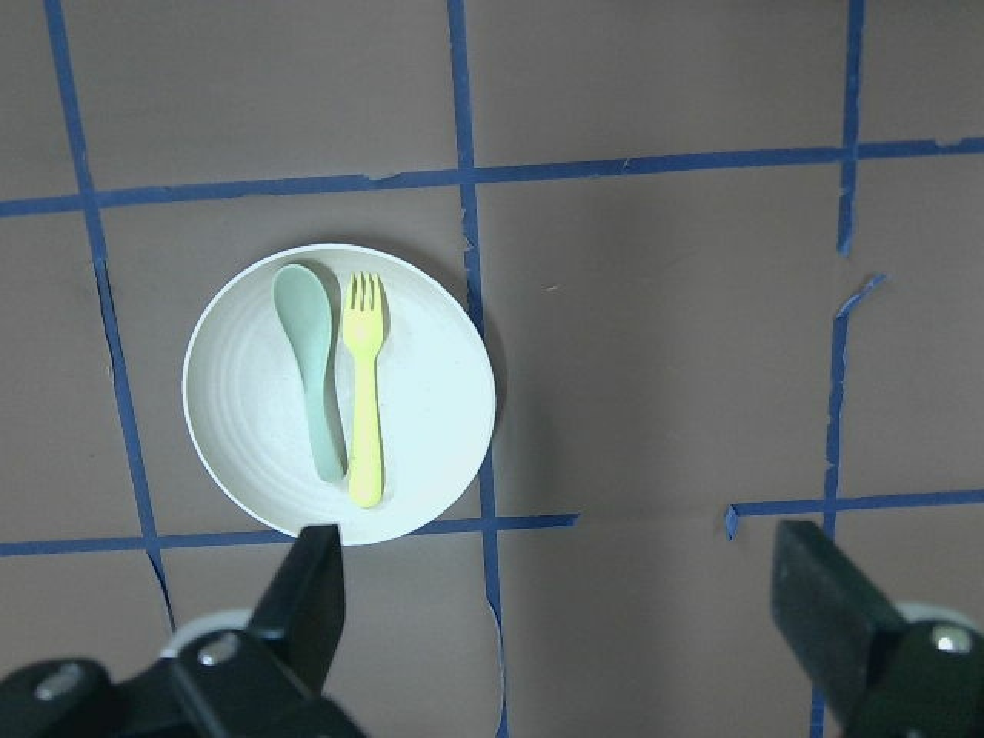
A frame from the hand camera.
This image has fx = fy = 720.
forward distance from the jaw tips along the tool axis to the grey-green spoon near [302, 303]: 0.302 m
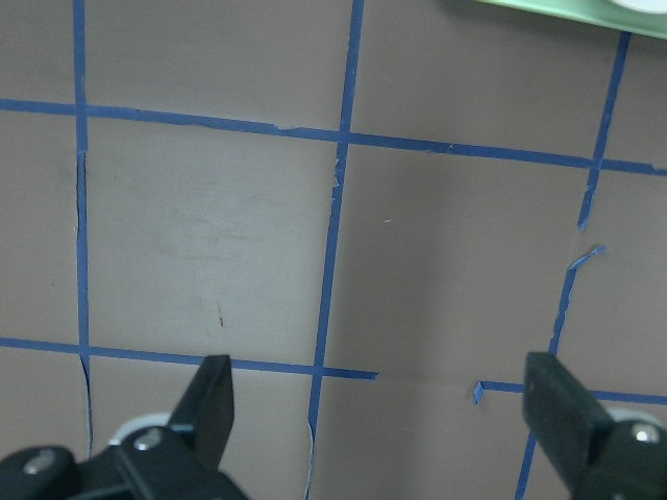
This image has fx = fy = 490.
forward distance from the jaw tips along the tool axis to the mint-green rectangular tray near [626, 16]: 0.312 m
